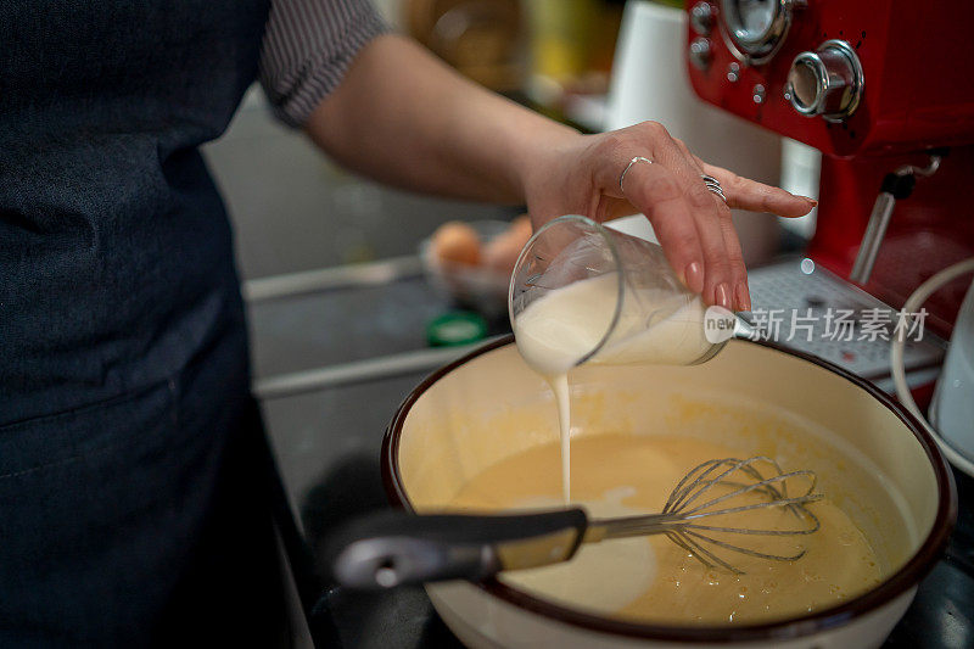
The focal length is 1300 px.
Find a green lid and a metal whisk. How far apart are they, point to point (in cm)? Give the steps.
Green lid: at (455, 329), depth ≈ 113.6 cm
Metal whisk: at (566, 530), depth ≈ 63.5 cm
Gap across the image ≈ 11.7 cm
Depth gap = 113.6 - 63.5 = 50.1 cm
Straight-line distance = sqrt(gap across the image^2 + depth gap^2) = sqrt(11.7^2 + 50.1^2) = 51.4 cm
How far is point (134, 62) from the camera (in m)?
0.868
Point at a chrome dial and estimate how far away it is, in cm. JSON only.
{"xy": [826, 82], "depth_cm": 79.6}
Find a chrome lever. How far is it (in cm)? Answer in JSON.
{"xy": [884, 213], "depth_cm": 85.1}
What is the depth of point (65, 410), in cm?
85.4
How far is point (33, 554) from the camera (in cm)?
86.1
